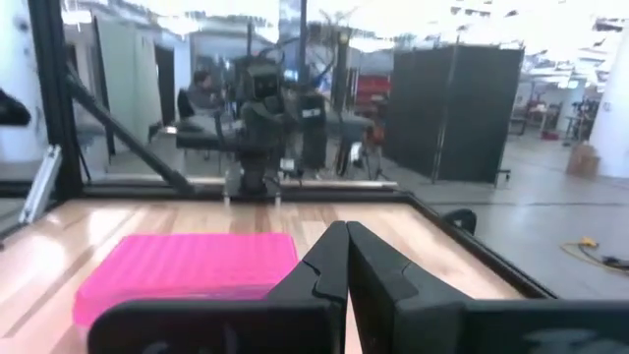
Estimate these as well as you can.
Estimate the camera's range to point (369, 23). In m, please.

3.9 meters

Camera-to-point (123, 194) range, in m?

0.7 meters

Of point (232, 131) and point (460, 115), which is a longer way from the camera?

Point (460, 115)

Point (568, 267) is how far from the camera, in m?

2.3 meters

Estimate depth: point (602, 199). In m, please.

3.7 meters

What's the as-the-crow-flies distance from point (568, 267) to point (123, 194), in m?

2.9 meters

How far into the scene is point (510, 54), counting from the camera, in m?

3.5 meters

